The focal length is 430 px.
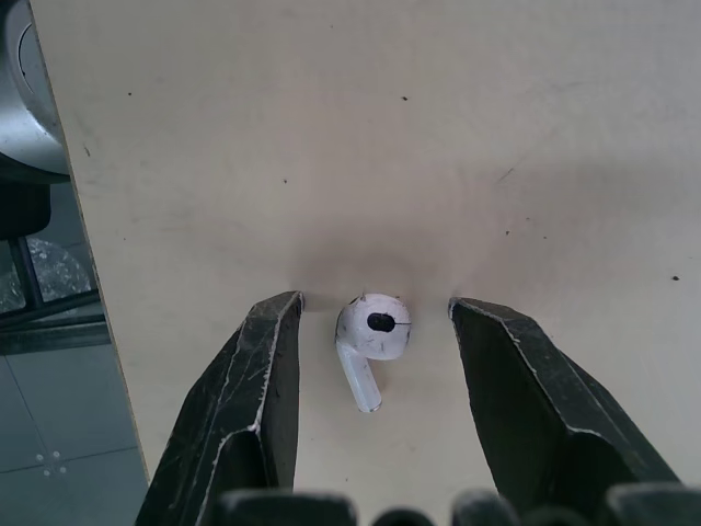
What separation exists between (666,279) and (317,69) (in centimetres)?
8.9

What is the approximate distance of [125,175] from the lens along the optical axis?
92mm

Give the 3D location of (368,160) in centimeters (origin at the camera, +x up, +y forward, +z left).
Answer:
(2.2, 9.0, -0.3)

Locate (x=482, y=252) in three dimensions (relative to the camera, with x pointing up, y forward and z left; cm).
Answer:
(0.2, 9.4, -2.9)

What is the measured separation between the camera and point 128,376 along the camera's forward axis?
0.104m

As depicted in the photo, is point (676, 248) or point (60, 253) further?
point (60, 253)

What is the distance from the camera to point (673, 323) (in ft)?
0.319

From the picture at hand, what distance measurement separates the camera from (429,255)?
0.095 m

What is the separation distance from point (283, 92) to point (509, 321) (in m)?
0.063

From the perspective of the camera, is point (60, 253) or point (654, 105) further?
point (60, 253)

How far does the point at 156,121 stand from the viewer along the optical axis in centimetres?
8.9

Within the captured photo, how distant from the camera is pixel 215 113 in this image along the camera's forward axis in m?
0.088

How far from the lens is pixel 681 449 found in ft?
0.344

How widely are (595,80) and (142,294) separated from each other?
0.108m

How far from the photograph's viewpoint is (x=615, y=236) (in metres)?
0.093

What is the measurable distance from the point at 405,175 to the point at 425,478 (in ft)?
0.243
